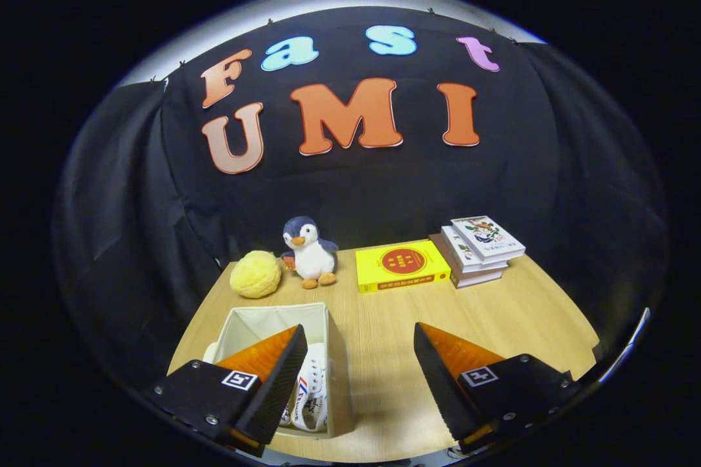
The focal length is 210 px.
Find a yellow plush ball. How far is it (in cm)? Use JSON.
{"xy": [256, 274], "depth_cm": 54.7}
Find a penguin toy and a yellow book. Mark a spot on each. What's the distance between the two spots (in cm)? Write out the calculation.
Penguin toy: pixel (310, 252), depth ≈ 58.8 cm
Yellow book: pixel (401, 266), depth ≈ 59.3 cm
Offset across the image ≈ 26.1 cm
Depth offset = 59.3 - 58.8 = 0.5 cm
Straight-line distance = √(offset across the image² + depth offset²) = √(26.1² + 0.5²) = 26.1 cm
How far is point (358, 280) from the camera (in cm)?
56.2
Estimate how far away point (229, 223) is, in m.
0.850
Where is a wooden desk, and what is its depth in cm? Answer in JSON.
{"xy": [507, 318], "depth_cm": 39.2}
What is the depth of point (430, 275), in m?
0.549
